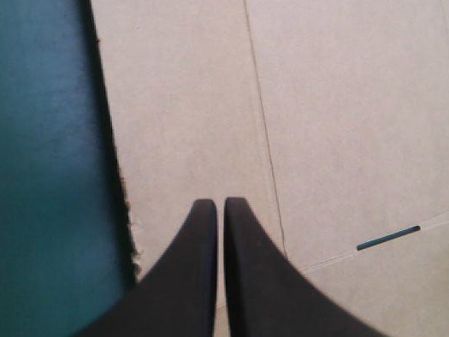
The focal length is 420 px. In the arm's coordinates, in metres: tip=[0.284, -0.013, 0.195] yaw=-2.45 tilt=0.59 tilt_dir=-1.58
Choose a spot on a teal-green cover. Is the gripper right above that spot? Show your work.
Teal-green cover: pixel (39, 244)
Going straight down, the gripper lands at: (132, 192)
Error right in the image ≈ -0.047 m
Error up in the image ≈ -0.022 m
Image right, in the arm's axes = (cos(yaw), sin(yaw)) = (cos(-2.45), sin(-2.45)) = (-0.770, -0.638)
Image up, in the arm's axes = (-sin(yaw), cos(yaw)) = (0.638, -0.770)
Move = error right · image right + error up · image up = -0.047 · (-0.770, -0.638) + (-0.022) · (0.638, -0.770) = (0.022, 0.047) m
Target = tip + move = (0.284, -0.013) + (0.022, 0.047) = (0.306, 0.034) m
Length of the move = √(0.022² + 0.047²) = 0.052 m
Lined up (within 0.02 m)? 0.052 ≥ 0.02, so no
